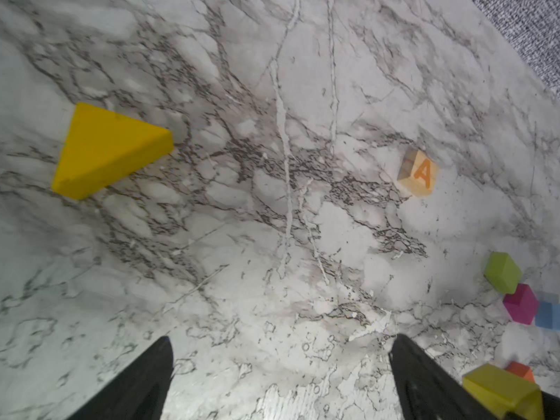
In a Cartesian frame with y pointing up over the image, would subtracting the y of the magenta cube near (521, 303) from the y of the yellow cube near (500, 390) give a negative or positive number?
Negative
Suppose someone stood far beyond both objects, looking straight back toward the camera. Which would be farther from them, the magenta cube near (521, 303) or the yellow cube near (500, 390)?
The yellow cube
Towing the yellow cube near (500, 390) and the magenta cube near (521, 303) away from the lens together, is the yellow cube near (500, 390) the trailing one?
Yes
